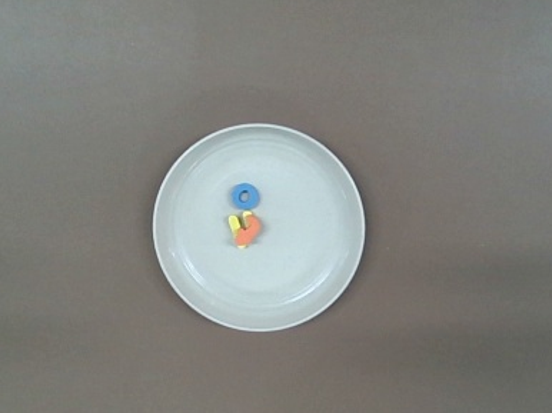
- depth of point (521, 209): 21.0 in
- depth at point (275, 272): 21.4 in
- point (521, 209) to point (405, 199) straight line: 4.4 in
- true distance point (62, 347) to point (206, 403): 6.3 in
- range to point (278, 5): 20.1 in
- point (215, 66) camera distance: 20.5 in
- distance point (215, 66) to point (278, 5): 3.1 in
